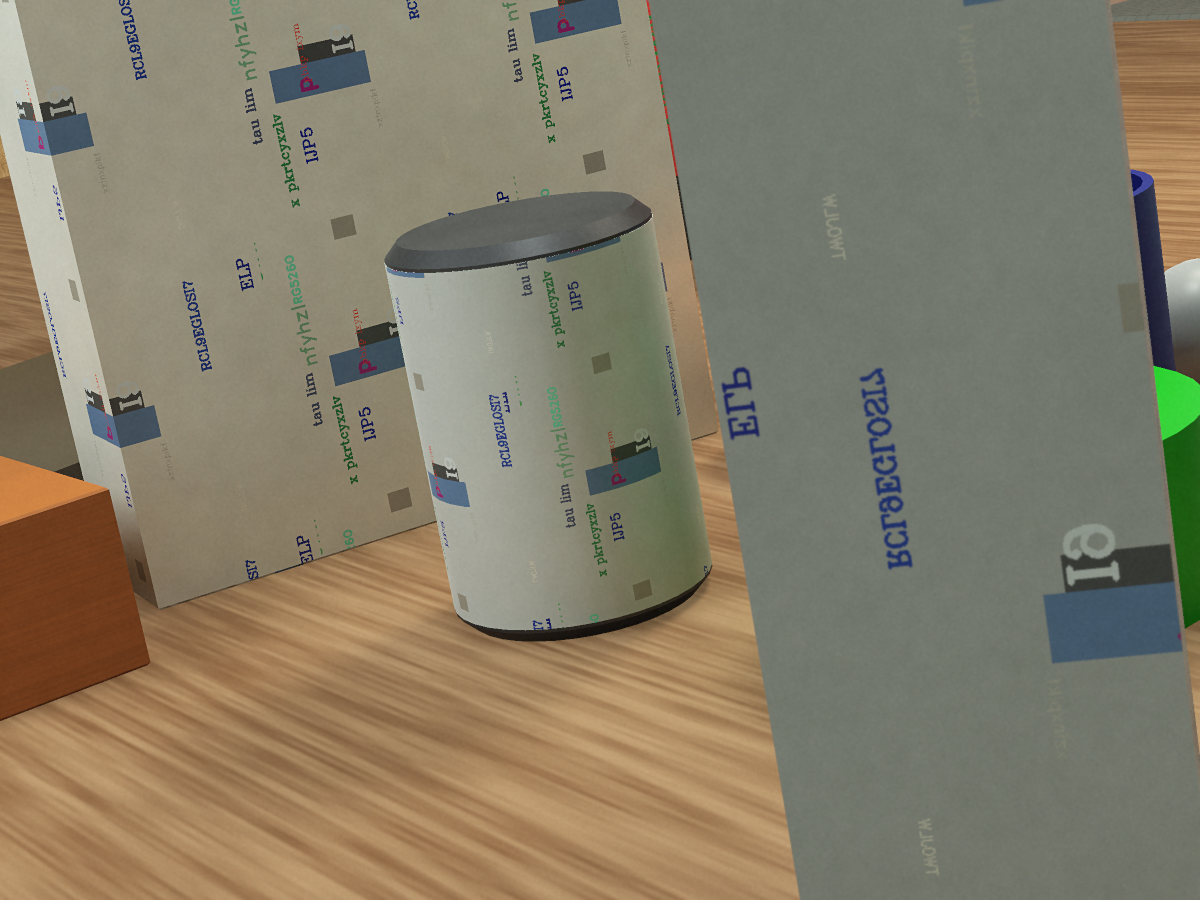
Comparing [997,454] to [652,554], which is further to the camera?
[652,554]

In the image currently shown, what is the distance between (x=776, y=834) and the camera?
0.517m

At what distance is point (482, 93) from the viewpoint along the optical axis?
77.3cm

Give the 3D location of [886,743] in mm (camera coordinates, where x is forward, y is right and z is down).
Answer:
(319, 38, 38)

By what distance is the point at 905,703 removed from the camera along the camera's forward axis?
0.317 m

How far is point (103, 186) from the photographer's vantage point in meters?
0.720

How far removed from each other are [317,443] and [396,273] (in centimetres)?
13.1

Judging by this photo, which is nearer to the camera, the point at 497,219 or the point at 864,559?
the point at 864,559

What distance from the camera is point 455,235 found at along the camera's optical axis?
0.654 m

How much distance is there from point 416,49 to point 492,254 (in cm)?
15.4

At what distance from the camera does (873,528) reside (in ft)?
1.019

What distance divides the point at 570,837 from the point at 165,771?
0.434 ft

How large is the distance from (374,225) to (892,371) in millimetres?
475

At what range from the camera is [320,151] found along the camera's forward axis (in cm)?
75.0

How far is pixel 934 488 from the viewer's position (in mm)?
307

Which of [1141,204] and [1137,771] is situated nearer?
[1137,771]

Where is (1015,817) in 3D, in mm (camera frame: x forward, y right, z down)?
(318, 54, 48)

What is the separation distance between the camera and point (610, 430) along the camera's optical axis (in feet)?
2.108

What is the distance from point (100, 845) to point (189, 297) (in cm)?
21.4

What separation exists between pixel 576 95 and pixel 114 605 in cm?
22.8

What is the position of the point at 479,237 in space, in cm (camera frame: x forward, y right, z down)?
(64.4, -3.2, -5.6)
